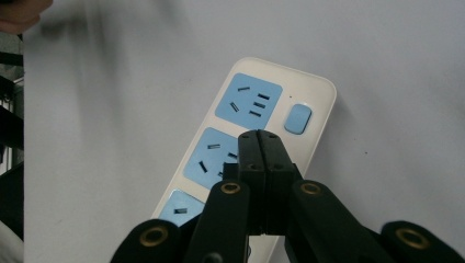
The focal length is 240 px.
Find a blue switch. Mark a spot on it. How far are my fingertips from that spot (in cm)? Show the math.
Where the fingertips would meet: pixel (251, 145), depth ~ 11.2 cm
Blue switch: pixel (301, 112), depth ~ 14.0 cm
Ahead = object depth - fingertip depth = 14.0 - 11.2 = 2.8 cm
Right of the fingertips ~ 3.2 cm
Down from the fingertips ~ -1.8 cm
Total distance = sqrt(ahead**2 + right**2 + down**2) = sqrt(2.8**2 + 3.2**2 + (-1.8)**2) = 4.6 cm
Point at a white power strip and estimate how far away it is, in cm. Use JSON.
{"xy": [275, 99], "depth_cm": 14.8}
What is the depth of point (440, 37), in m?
0.169
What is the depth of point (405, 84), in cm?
16.3
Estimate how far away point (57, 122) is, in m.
0.219
